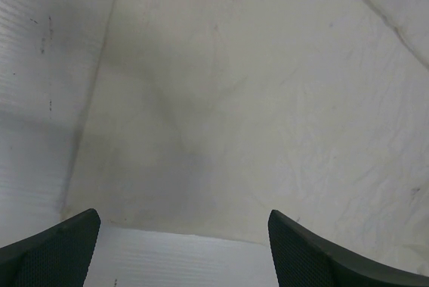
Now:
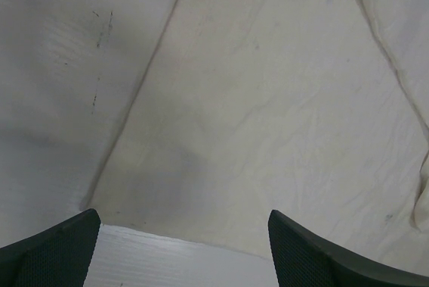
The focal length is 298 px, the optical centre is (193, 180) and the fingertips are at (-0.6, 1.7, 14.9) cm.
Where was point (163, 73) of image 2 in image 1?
[115, 69]
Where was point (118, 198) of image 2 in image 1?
[93, 197]
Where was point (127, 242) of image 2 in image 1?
[114, 239]
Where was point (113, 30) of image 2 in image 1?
[55, 34]
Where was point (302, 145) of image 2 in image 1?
[291, 124]
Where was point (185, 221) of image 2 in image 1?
[170, 214]
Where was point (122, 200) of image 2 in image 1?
[97, 199]
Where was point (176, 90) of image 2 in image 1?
[133, 85]
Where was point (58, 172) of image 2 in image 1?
[27, 178]
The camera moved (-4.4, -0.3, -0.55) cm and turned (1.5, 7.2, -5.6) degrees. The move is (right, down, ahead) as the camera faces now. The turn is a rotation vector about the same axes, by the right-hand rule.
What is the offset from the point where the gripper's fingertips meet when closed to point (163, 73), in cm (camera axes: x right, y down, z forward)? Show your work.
In image 1: (115, 69)
Lens distortion: small
Corrected for the turn = (115, 69) rotated by (-1.5, -7.2, 5.6) degrees = (86, 64)
Disparity in x = 86 - 163 = -77 px
Pixels from centre = 86 - 193 = -107 px
Depth = (focal length * move right - pixels from centre * move ahead) / disparity = (298 * (-4.4) - (-107) * (-0.55)) / (-77) = (-1311.2 - 58.85) / (-77) = -1370.05 / (-77) = 17.8 cm
Right of the camera = (x - centre x) * depth / focal length = (163 - 193) * 17.8 / 298 = -1.8 cm
Down from the camera = (y - centre y) * depth / focal length = (73 - 180) * 17.8 / 298 = -6.4 cm
From the fingertips = (right, down, depth) - fingertips = (-1.8, -6.4, 17.8) - (-0.6, 1.7, 14.9) = (-1.2, -8.1, 2.9) cm
Between the fingers? no
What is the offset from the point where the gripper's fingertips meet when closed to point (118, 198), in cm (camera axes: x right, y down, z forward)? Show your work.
In image 1: (93, 197)
Lens distortion: small
Corrected for the turn = (93, 197) rotated by (-1.5, -7.2, 5.6) degrees = (47, 194)
Disparity in x = 47 - 118 = -71 px
Pixels from centre = 47 - 193 = -146 px
Depth = (focal length * move right - pixels from centre * move ahead) / disparity = (298 * (-4.4) - (-146) * (-0.55)) / (-71) = (-1311.2 - 80.3) / (-71) = -1391.5 / (-71) = 19.6 cm
Right of the camera = (x - centre x) * depth / focal length = (118 - 193) * 19.6 / 298 = -4.9 cm
Down from the camera = (y - centre y) * depth / focal length = (198 - 180) * 19.6 / 298 = 1.2 cm
From the fingertips = (right, down, depth) - fingertips = (-4.9, 1.2, 19.6) - (-0.6, 1.7, 14.9) = (-4.3, -0.5, 4.7) cm
Between the fingers? no
